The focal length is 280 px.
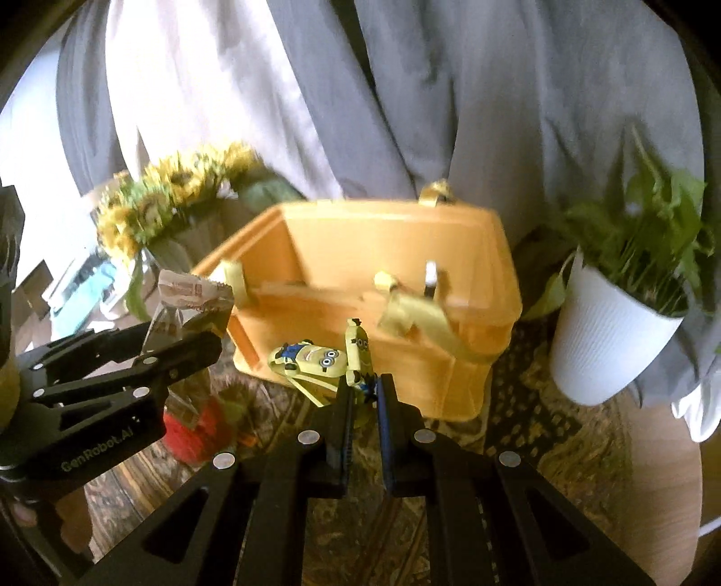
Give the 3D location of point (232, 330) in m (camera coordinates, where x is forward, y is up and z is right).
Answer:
(0.265, -0.022, -0.137)

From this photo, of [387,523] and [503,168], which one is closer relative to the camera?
[387,523]

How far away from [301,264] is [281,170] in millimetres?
152

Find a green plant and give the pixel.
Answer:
(655, 214)

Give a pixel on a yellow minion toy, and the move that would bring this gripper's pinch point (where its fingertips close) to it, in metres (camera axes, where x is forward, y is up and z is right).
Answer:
(315, 358), offset (-0.006, 0.015, -0.023)

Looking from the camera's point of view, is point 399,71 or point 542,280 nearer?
point 399,71

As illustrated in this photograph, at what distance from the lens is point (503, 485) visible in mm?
51

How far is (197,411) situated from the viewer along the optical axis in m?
0.13

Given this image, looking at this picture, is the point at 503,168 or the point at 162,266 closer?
the point at 503,168

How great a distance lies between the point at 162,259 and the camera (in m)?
0.32

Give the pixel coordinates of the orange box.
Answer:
[405,360]

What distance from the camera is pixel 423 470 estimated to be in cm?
6.5

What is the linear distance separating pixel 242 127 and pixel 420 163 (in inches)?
10.62

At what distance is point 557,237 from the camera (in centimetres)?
33.6

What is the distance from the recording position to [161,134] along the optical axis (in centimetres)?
33.7

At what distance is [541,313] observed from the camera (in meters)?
0.21

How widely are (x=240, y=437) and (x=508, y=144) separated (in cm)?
41.4

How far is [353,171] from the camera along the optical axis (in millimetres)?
410

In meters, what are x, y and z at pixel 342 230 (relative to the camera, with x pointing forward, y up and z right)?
(0.347, 0.102, -0.029)

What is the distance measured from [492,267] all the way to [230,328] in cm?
25.3
